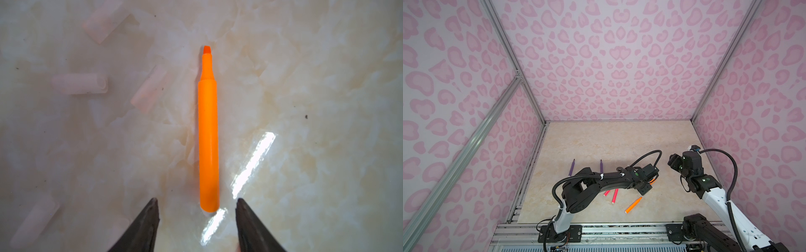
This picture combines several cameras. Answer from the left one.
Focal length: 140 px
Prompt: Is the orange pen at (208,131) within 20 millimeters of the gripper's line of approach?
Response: No

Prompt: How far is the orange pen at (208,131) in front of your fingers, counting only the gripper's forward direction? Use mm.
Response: ~34 millimeters

